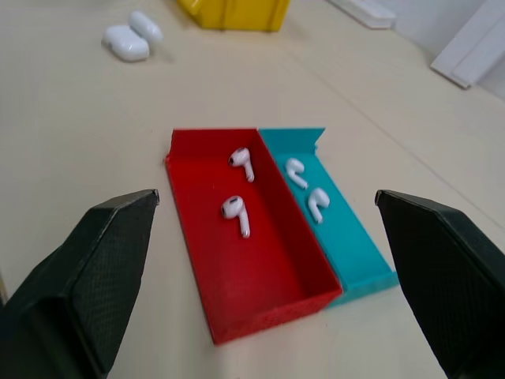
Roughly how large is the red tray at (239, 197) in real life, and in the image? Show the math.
Physical size ≈ 14.9 cm
Opposite edges: (217, 129), (280, 322)
Size in the image = √((280 − 217)² + (322 − 129)²) = 203 px
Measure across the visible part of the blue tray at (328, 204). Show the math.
Physical size ≈ 15.4 cm
Opposite edges: (298, 128), (364, 295)
Size in the image = √((364 − 298)² + (295 − 128)²) = 180 px
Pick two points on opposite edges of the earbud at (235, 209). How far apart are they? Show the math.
Physical size ≈ 2.5 cm
Opposite edges: (226, 200), (249, 224)
Size in the image = √((249 − 226)² + (224 − 200)²) = 33 px
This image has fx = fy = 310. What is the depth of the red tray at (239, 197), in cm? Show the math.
Depth = focal length × physical size ÷ size in the image = 310 × 14.9 ÷ 203 = 22.8 cm
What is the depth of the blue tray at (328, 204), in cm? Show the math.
Depth = focal length × physical size ÷ size in the image = 310 × 15.4 ÷ 180 = 26.5 cm
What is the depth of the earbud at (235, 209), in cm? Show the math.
Depth = focal length × physical size ÷ size in the image = 310 × 2.5 ÷ 33 = 23.5 cm
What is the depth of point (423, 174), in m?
0.362
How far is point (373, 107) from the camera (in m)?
0.438
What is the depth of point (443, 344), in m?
0.068
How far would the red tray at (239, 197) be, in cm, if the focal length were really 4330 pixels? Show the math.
Depth = focal length × physical size ÷ size in the image = 4330 × 14.9 ÷ 203 = 317.8 cm
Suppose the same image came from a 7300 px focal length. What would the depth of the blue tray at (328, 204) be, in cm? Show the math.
Depth = focal length × physical size ÷ size in the image = 7300 × 15.4 ÷ 180 = 624.6 cm
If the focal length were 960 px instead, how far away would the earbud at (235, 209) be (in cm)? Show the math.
Depth = focal length × physical size ÷ size in the image = 960 × 2.5 ÷ 33 = 72.7 cm
